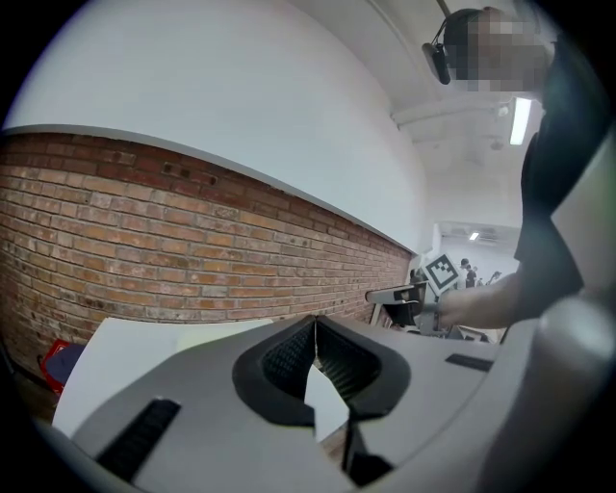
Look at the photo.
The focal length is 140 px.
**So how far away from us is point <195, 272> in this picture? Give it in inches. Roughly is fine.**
20

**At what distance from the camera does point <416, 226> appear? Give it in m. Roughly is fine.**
1.93

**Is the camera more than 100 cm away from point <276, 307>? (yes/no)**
no

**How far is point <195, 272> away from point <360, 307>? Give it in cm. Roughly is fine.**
144

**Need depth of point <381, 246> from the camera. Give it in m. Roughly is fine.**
1.52

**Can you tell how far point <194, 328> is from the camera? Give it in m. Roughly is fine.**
0.48

